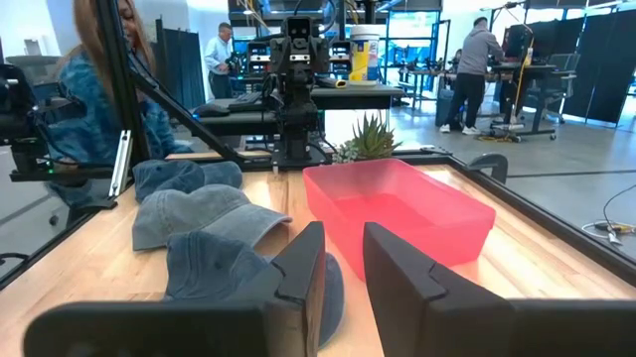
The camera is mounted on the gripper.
the surface at column 146, row 320 range from camera: 0.035 m
the surface at column 277, row 177 camera range: 0.712 m
depth margin the surface at column 563, row 179 over the surface at column 409, row 250: 2.727 m
